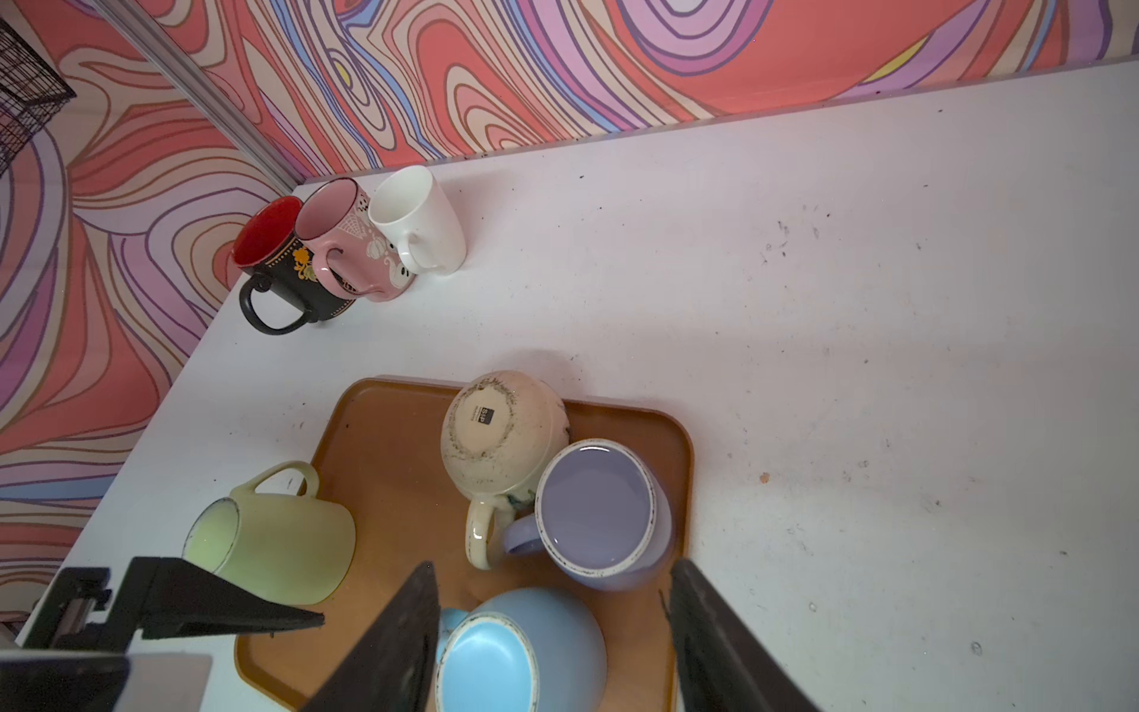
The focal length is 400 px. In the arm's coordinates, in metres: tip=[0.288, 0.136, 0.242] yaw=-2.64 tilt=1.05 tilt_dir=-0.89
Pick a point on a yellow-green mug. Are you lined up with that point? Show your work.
Yellow-green mug: pixel (277, 543)
Going straight down, the gripper lands at: (648, 609)
Offset right in the picture ≈ -0.282 m
Offset up in the picture ≈ 0.042 m
Picture right, in the arm's axes = (cos(yaw), sin(yaw)) = (cos(-2.64), sin(-2.64)) = (-0.877, -0.481)
Picture up, in the arm's axes = (-sin(yaw), cos(yaw)) = (0.481, -0.877)
Move = offset right · picture right + offset up · picture up = -0.282 · (-0.877, -0.481) + 0.042 · (0.481, -0.877) = (0.268, 0.099) m
Target = tip + move = (0.288, 0.136) + (0.268, 0.099) = (0.556, 0.235) m
Distance to move = √(0.268² + 0.099²) = 0.286 m
Lined up (within 0.02 m)? 0.286 ≥ 0.02, so no
